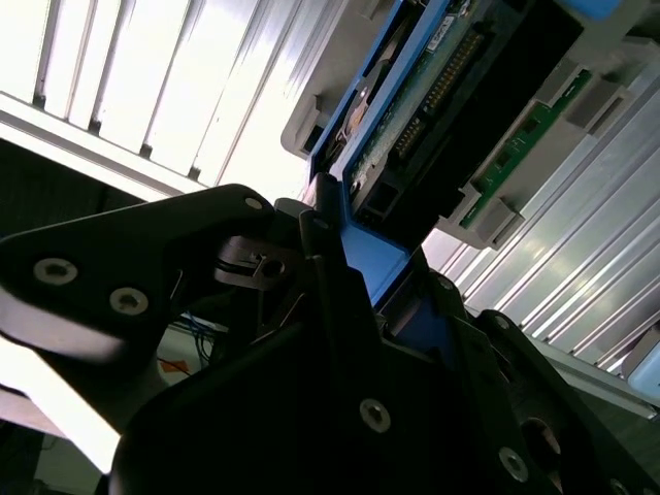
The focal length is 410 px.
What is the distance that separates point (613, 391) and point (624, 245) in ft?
0.702

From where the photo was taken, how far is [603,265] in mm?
388

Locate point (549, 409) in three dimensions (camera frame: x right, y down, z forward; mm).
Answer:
(52, 39, 95)

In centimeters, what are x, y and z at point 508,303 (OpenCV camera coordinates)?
(18.0, 5.9, 40.8)

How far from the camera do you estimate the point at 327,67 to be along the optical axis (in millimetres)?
284

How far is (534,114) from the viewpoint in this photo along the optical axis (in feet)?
0.973

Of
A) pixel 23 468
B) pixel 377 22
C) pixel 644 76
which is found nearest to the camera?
pixel 377 22

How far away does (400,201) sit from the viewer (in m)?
0.125

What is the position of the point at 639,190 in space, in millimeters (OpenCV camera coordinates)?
(268, -48, 348)

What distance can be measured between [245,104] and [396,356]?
0.859 feet

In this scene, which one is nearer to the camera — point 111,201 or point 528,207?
point 528,207

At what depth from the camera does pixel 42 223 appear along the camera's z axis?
127.0 cm

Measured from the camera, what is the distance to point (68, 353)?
6.6 centimetres

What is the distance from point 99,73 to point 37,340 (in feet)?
0.947

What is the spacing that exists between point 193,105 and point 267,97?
56 millimetres

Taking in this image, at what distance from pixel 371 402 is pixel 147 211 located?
6.3 centimetres

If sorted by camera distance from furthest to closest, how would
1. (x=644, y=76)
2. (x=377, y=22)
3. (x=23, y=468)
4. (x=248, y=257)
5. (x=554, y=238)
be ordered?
(x=23, y=468) > (x=554, y=238) > (x=644, y=76) > (x=377, y=22) > (x=248, y=257)

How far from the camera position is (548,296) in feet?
1.335

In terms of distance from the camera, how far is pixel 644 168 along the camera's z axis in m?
0.337

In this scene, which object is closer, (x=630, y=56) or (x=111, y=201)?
(x=630, y=56)

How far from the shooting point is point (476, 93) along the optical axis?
4.23 inches

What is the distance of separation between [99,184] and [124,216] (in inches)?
50.95

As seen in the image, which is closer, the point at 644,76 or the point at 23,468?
the point at 644,76
